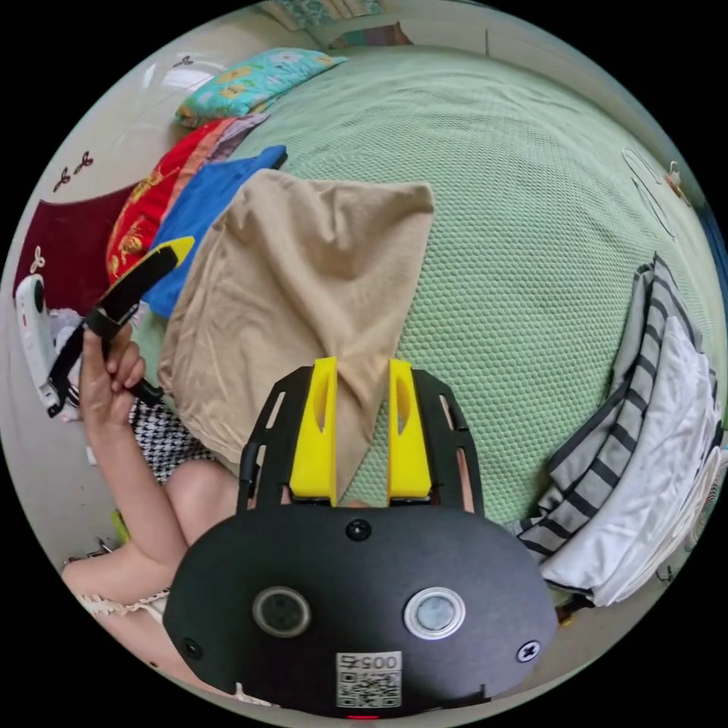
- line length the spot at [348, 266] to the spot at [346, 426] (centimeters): 13.6
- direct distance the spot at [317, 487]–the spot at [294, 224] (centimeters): 22.0
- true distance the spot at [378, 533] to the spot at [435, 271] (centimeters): 17.2
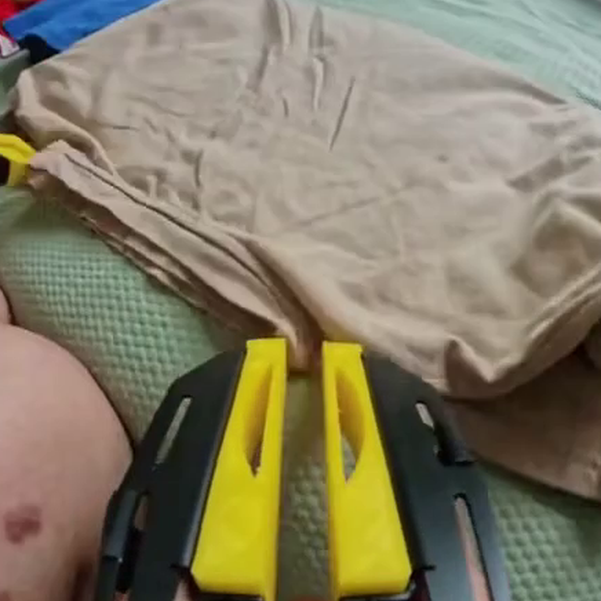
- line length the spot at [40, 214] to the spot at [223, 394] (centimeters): 22.1
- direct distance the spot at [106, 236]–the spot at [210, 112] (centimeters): 11.9
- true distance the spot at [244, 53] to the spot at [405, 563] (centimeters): 36.3
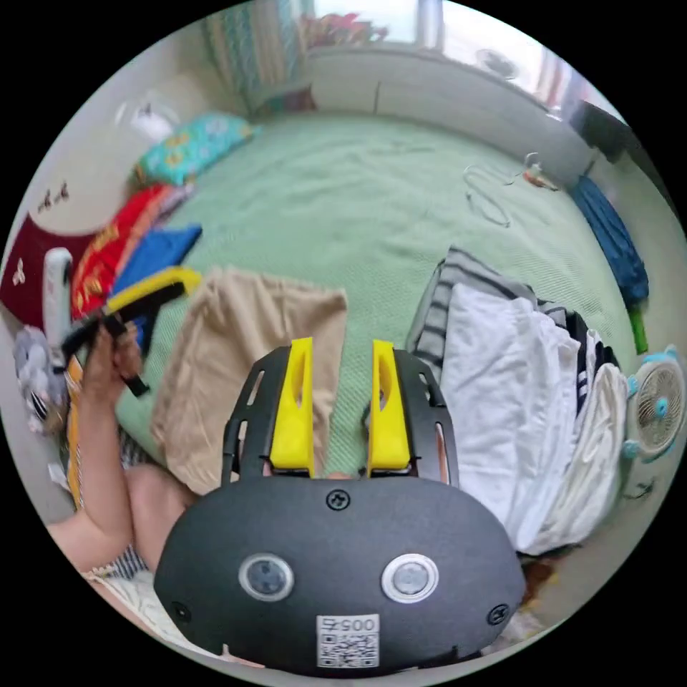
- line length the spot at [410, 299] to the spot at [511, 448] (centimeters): 22.7
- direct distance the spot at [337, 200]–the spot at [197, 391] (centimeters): 40.5
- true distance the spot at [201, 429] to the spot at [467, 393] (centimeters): 33.5
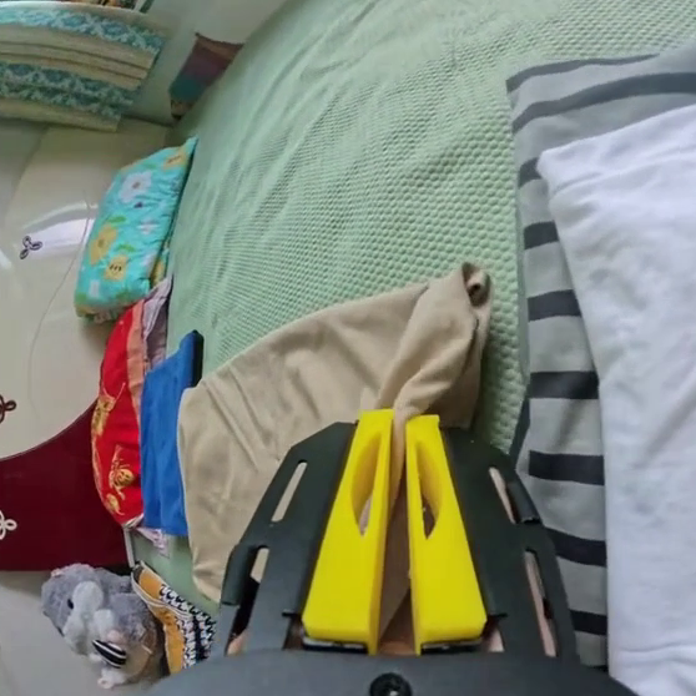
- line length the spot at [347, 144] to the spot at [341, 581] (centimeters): 35.7
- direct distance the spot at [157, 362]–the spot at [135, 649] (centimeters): 70.4
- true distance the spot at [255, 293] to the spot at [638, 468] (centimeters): 37.9
